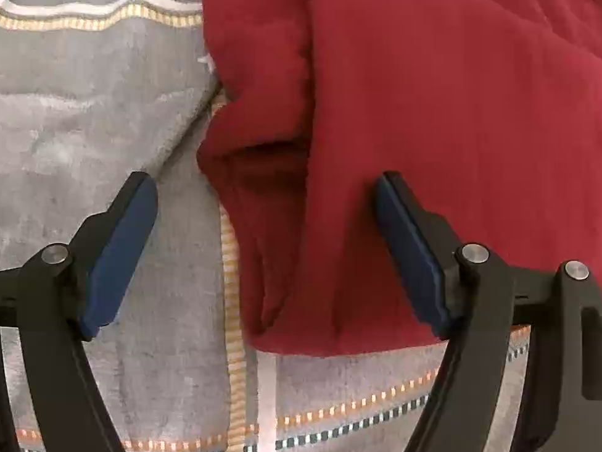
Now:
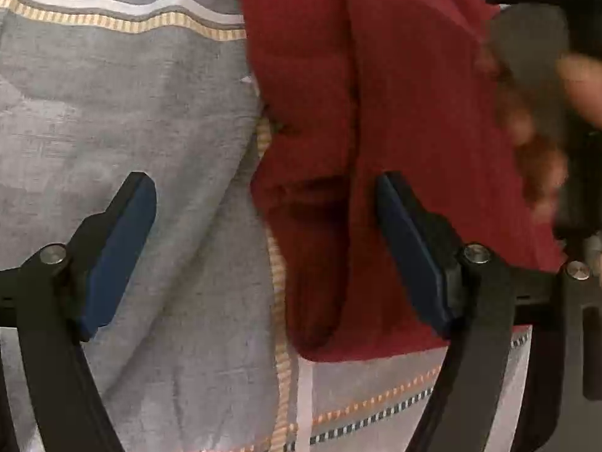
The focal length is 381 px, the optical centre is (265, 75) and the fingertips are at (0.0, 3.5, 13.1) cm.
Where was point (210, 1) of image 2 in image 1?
out of view
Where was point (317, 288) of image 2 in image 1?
[270, 267]
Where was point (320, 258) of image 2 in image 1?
[271, 233]
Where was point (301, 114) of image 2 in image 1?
[253, 86]
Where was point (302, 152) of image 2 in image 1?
[253, 122]
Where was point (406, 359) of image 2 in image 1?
[391, 357]
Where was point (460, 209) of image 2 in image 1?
[432, 180]
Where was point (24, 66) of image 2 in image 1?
[2, 69]
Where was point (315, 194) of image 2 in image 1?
[266, 165]
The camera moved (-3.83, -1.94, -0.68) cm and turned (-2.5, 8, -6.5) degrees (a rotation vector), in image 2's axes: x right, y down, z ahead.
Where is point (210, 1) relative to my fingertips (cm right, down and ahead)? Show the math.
Match in image 1: out of view, so can't triangulate
Depth ~ 17.4 cm
Right of the camera = (x - centre x) * depth / focal length = (210 - 265) * 17.4 / 381 = -2.5 cm
Down from the camera = (y - centre y) * depth / focal length = (1 - 75) * 17.4 / 381 = -3.4 cm
From the fingertips = (right, down, depth) - fingertips = (-2.5, -3.4, 17.4) - (0.0, 3.5, 13.1) = (-2.5, -6.9, 4.3) cm
Would the fingertips close on that exact spot? no
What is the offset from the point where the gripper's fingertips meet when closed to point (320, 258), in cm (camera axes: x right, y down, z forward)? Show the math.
Match in image 1: (271, 233)
Lens distortion: large, but it has little effect on this depth
Corrected for the turn = (271, 233) rotated by (2.5, -8, 6.5) degrees = (201, 212)
Disparity in x = 201 - 320 = -119 px
Pixels from centre = 201 - 265 = -64 px
Depth = (focal length * move right - pixels from centre * move ahead) / disparity = (381 * (-3.83) - (-64) * (-0.68)) / (-119) = (-1459.23 - 43.52) / (-119) = -1502.75 / (-119) = 12.6 cm
Right of the camera ~ 2.0 cm
Down from the camera ~ 6.6 cm
From the fingertips = (right, down, depth) - fingertips = (2.0, 6.6, 12.6) - (0.0, 3.5, 13.1) = (2.0, 3.1, -0.5) cm
Would the fingertips close on that exact spot? no
